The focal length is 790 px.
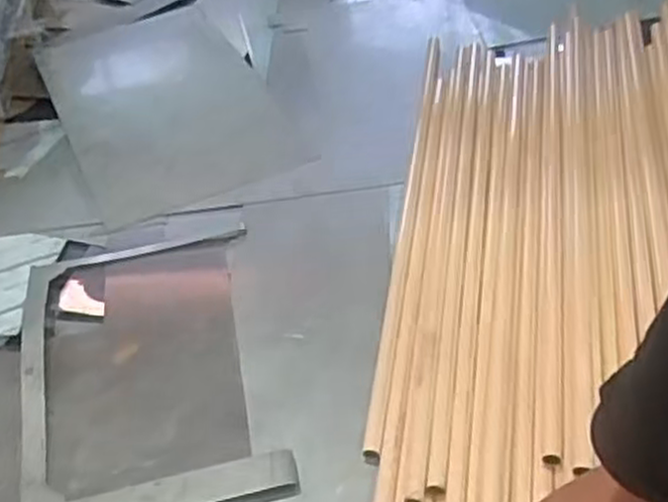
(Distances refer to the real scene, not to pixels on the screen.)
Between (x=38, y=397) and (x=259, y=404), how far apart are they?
0.35 meters

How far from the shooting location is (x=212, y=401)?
48.52 inches

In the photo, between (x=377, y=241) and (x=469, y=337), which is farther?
(x=377, y=241)

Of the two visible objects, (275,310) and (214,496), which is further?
(275,310)

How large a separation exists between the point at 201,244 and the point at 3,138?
24.32 inches

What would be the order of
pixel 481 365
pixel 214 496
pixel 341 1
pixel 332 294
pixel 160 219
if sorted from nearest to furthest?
pixel 214 496
pixel 481 365
pixel 332 294
pixel 160 219
pixel 341 1

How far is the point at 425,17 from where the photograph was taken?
2266 mm

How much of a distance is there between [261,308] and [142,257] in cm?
26.6

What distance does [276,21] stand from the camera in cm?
211.6

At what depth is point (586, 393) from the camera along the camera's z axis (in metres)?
1.20

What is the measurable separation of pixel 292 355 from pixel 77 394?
1.160ft

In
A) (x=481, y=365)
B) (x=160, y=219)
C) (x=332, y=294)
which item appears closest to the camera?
(x=481, y=365)

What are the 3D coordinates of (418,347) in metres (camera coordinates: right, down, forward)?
(0.137, 0.157, 1.289)

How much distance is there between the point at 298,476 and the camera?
1.15m

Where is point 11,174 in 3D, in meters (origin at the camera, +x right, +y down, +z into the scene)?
(-0.703, -0.167, 1.707)

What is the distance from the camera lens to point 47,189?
1.70m

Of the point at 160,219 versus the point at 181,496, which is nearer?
the point at 181,496

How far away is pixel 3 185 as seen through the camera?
5.476 feet

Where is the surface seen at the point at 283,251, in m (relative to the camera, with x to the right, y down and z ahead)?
(-0.094, 0.001, 1.477)

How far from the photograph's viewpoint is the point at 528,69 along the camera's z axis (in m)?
1.89

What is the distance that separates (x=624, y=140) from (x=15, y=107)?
136.1 cm

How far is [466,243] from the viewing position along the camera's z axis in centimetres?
150.5

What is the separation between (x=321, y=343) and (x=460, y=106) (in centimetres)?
72.7
